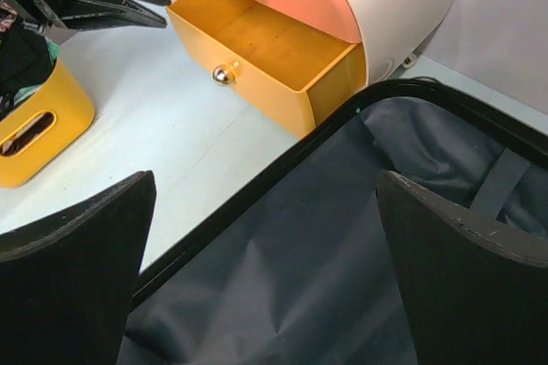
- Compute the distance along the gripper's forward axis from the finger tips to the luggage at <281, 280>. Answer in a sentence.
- It's 4.7 centimeters.
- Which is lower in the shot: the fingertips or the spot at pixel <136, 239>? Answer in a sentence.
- The spot at pixel <136, 239> is lower in the shot.
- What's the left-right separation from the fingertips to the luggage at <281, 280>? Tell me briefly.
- 1.5 centimeters right, approximately.
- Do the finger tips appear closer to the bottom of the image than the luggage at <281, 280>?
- No.
